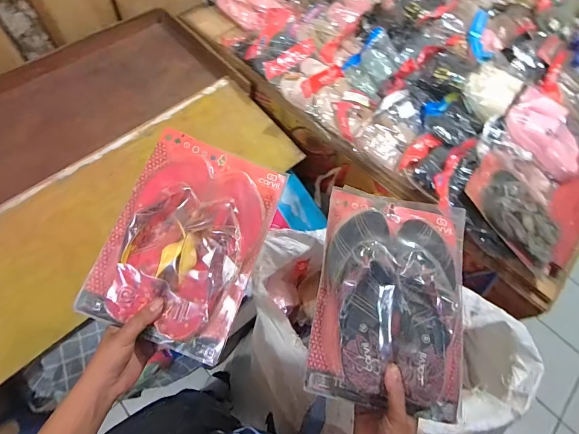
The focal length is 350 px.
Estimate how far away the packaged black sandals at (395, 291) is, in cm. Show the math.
Edges: (381, 196), (381, 407)
True size ≈ 29.9 cm
Size in the image = 407 - 196 = 211 px
Distance from the camera = focal length · true size / size in the image = 350 · 29.9 / 211 = 49.6 cm
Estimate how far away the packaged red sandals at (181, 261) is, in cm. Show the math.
Edges: (225, 151), (147, 339)
True size ≈ 29.1 cm
Size in the image = √((225 - 147)² + (339 - 151)²) = 204 px
Distance from the camera = focal length · true size / size in the image = 350 · 29.1 / 204 = 49.9 cm
